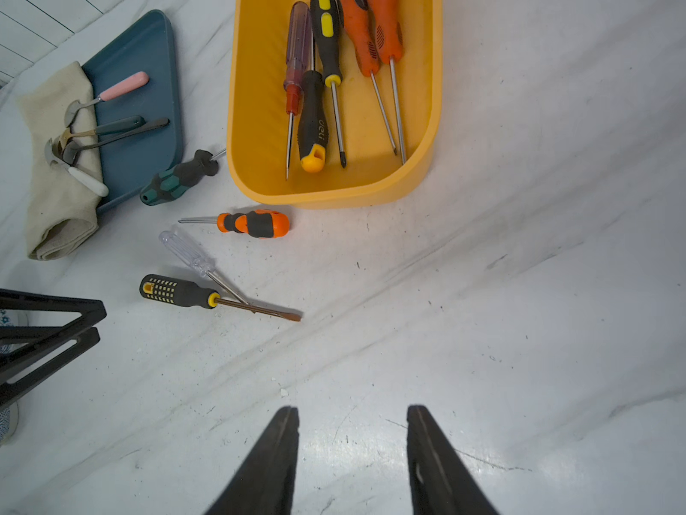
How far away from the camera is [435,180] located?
0.754 feet

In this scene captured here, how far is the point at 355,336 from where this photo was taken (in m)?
0.244

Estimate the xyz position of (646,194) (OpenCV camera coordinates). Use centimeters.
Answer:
(19.3, -3.7, 17.7)

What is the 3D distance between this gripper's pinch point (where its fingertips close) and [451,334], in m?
0.143

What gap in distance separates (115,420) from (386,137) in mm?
428

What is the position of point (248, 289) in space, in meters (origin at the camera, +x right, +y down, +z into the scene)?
(-0.095, 0.030, 0.293)

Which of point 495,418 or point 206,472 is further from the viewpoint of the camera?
point 206,472

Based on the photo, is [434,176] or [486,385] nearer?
[486,385]

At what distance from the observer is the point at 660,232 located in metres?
0.173

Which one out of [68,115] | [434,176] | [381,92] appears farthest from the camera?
[68,115]

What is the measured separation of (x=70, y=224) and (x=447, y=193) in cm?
46.4

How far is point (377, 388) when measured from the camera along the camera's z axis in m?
0.232

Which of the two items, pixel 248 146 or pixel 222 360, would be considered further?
pixel 222 360

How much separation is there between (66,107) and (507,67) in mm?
587

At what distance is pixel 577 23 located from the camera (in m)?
0.201

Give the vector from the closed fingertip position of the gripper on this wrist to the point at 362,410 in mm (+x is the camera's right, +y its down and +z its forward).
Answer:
(12, 66, 140)

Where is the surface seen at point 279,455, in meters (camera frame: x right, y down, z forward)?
(-0.016, 0.047, 0.073)

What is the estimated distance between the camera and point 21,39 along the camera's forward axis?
1.734 feet

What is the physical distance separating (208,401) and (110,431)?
16.2 centimetres

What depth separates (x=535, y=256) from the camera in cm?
19.8

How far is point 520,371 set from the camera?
0.639ft

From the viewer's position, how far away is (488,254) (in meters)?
0.210

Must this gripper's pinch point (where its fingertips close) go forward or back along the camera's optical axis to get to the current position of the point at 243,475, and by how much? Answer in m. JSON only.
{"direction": "back", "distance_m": 0.029}

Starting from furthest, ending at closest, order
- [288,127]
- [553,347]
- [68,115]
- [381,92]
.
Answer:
[68,115], [288,127], [381,92], [553,347]

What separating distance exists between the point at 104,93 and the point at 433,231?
1.555 ft

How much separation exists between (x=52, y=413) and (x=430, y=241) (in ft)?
1.771

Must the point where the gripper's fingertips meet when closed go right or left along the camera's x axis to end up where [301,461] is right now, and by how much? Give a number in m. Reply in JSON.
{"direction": "left", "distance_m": 0.039}
